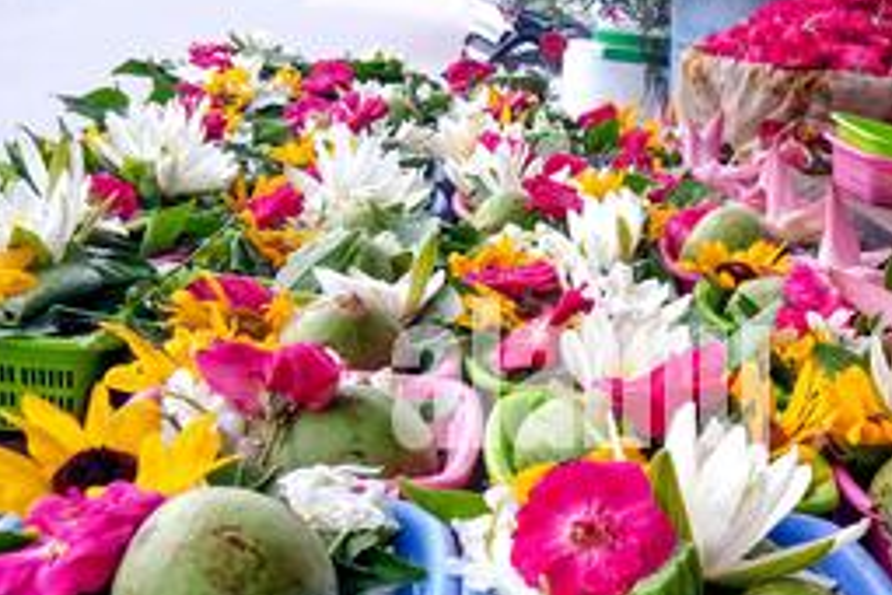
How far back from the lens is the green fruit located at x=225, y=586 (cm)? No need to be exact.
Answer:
103 cm
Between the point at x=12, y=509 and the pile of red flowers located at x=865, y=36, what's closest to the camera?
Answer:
the point at x=12, y=509
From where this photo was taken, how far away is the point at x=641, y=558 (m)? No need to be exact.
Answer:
1.06 m
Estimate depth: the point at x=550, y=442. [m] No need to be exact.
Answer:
1.23 m
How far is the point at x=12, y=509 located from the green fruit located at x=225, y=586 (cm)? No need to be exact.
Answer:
16 cm
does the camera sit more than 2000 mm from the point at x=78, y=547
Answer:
no
